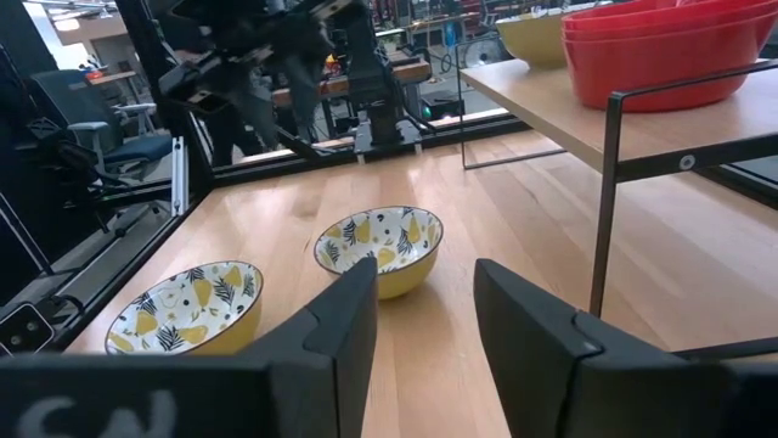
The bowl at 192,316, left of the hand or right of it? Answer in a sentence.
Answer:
From the hand's current position, the bowl at 192,316 is to the left.
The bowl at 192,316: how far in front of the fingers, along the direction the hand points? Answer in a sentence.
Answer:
Depth-wise, along the approach, the bowl at 192,316 lies in front of the fingers by 21.4 cm.
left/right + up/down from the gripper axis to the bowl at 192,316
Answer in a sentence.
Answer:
In the gripper's own frame, pointing the fingers straight at the bowl at 192,316 calls for a shift of 19.3 cm left and 15.5 cm down.
